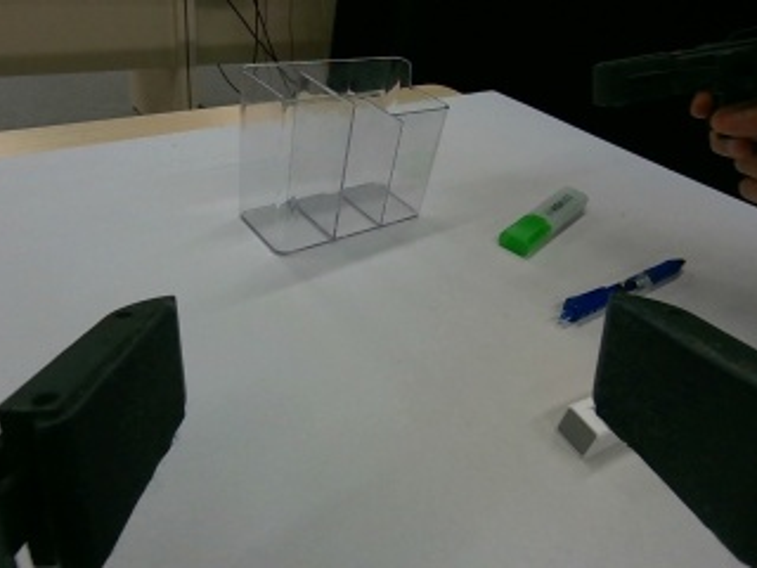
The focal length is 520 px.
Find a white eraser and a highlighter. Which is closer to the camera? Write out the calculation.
White eraser: at (580, 427), depth ≈ 23.3 cm
Highlighter: at (540, 218), depth ≈ 38.8 cm
Comparison: 23.3 < 38.8
Answer: white eraser
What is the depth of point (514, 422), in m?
0.250
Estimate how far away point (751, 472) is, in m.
0.073
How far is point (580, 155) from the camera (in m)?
0.550
